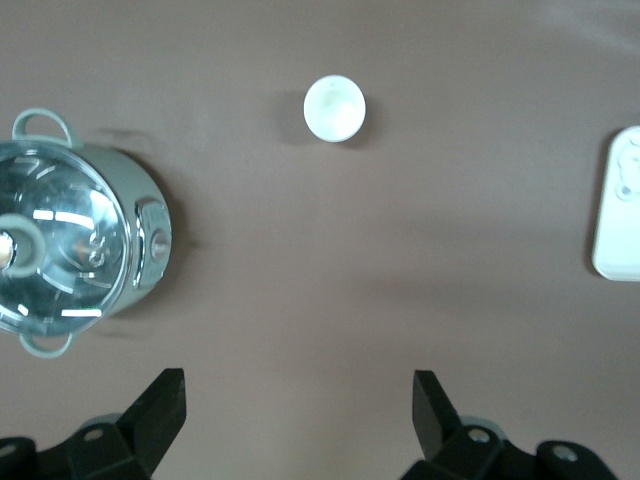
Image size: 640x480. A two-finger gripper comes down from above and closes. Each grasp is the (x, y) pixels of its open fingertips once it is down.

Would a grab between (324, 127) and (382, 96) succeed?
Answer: No

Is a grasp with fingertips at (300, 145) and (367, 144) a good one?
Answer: No

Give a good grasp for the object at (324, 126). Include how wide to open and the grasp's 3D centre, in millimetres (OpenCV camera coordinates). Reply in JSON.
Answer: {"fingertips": [[301, 114], [367, 114]], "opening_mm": 90, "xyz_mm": [16, -176, 524]}

